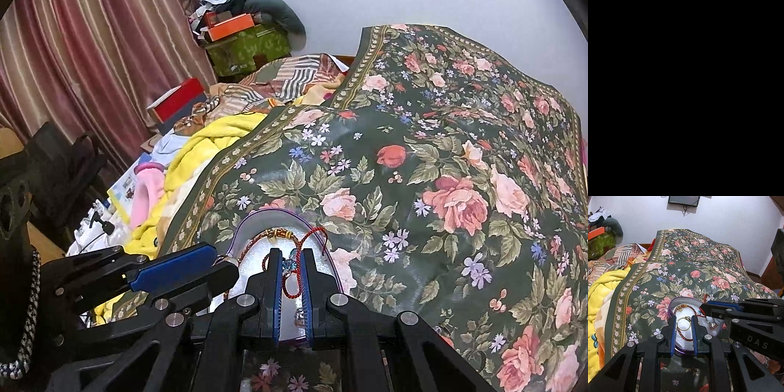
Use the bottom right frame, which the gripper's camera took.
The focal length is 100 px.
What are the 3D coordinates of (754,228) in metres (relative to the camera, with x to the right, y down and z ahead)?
(1.236, -1.186, 1.087)

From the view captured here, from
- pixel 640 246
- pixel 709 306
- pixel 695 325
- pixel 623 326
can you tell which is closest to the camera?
pixel 695 325

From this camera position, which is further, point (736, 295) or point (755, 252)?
point (755, 252)

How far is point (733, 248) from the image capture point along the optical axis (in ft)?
2.50

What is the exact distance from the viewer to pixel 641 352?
5.9cm

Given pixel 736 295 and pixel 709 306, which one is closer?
pixel 709 306

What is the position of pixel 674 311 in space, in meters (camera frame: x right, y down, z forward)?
(-0.019, 0.030, 0.164)

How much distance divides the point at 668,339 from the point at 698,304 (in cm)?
11.3

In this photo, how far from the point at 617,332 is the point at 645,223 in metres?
1.50

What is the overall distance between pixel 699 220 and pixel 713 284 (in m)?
1.36

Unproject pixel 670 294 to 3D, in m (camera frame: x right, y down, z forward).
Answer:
(-0.036, 0.002, 0.216)

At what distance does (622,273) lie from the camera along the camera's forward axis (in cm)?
30.2

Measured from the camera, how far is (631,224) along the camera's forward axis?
38.88 inches

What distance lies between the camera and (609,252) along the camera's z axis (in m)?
0.67

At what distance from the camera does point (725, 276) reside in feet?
0.98

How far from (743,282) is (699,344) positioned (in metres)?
0.32

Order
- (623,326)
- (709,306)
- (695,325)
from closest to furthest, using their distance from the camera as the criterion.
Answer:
1. (695,325)
2. (709,306)
3. (623,326)

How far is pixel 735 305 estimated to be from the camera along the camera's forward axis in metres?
0.12

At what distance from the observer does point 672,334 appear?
0.08 metres

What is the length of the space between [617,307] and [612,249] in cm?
94.0

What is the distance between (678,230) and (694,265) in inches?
19.68

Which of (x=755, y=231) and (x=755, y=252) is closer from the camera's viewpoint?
(x=755, y=231)

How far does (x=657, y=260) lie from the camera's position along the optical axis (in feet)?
1.37
